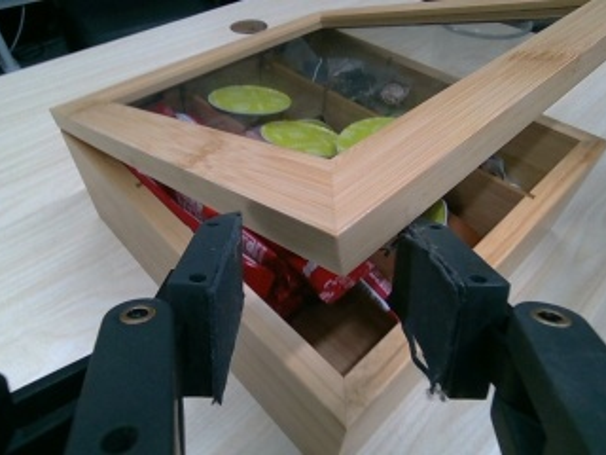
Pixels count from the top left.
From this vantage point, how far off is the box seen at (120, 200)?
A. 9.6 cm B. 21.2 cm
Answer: B
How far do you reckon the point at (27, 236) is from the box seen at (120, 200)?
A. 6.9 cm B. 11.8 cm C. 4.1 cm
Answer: B
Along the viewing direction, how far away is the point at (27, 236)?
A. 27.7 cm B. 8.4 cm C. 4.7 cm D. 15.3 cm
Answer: A
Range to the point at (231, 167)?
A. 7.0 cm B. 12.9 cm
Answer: B
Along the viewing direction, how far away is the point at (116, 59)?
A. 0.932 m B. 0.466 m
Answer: B
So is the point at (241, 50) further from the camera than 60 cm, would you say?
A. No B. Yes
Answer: A
